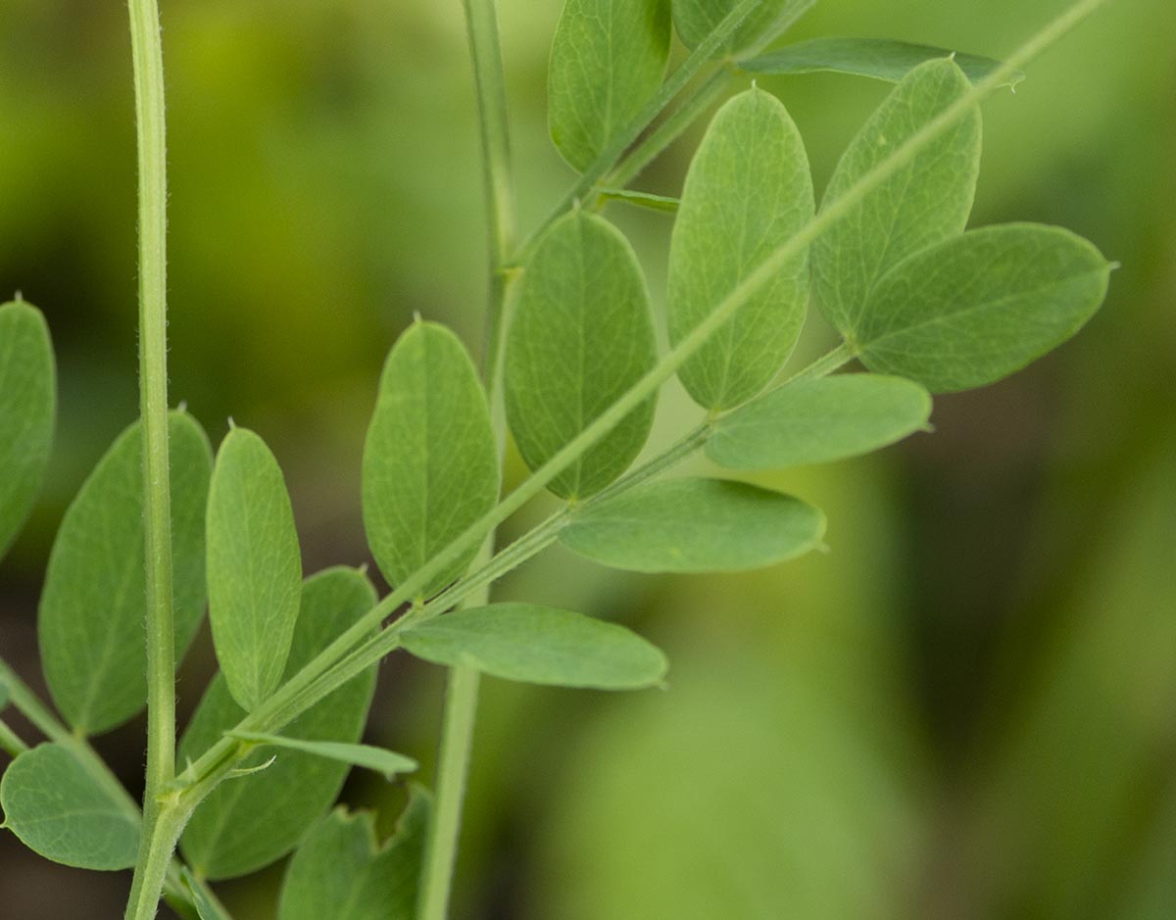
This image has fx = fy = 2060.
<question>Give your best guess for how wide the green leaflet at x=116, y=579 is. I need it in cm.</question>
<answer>roughly 1.2 centimeters</answer>
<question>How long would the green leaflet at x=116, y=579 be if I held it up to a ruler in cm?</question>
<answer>roughly 2.5 centimeters</answer>
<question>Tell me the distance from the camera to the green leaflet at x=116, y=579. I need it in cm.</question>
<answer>roughly 15.7 centimeters</answer>
